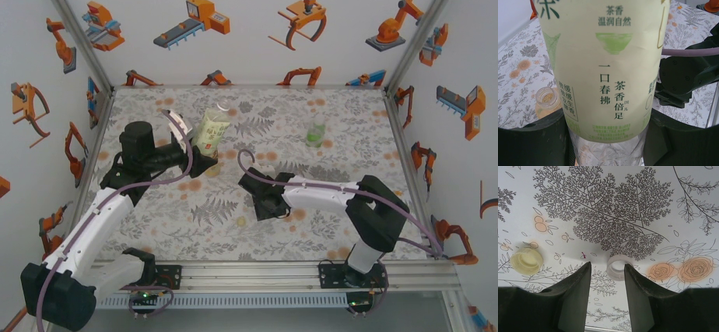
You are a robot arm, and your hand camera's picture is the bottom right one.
the surface at <678, 223> depth (from camera): 131 millimetres.
distant one of the surface at <692, 217>, the white cap at pixel <616, 268>: The white cap at pixel <616, 268>.
distance between the white cap at pixel <616, 268> and the surface at <692, 217>: 93 millimetres.
the surface at <648, 284> or the surface at <588, 192> farther away: The surface at <588, 192>.
